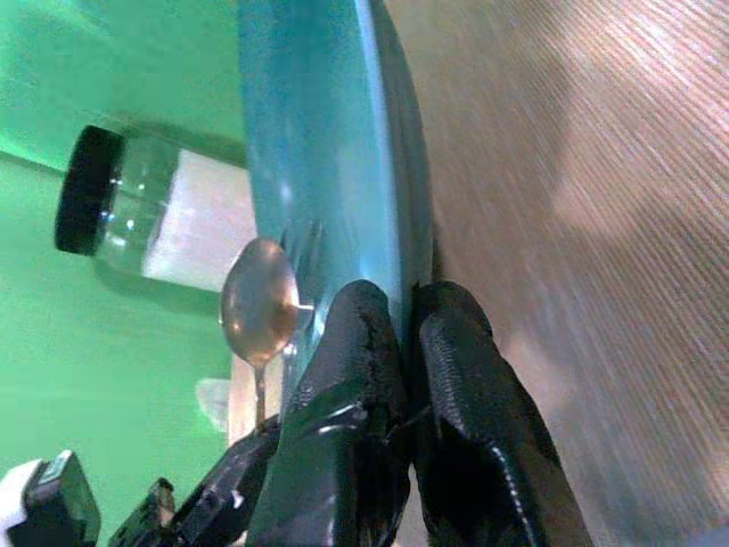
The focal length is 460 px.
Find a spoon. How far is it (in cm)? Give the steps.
Position in the image: (259, 299)
Opposite edges: (220, 317), (286, 344)
Size in pixels = √((286 − 220)² + (344 − 317)²) = 71 px
True size ≈ 3.5 cm
Depth = focal length × true size / size in pixels = 460 × 3.5 / 71 = 22.7 cm
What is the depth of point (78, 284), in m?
0.401
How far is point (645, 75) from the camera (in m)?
0.113
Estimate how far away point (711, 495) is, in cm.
8.4
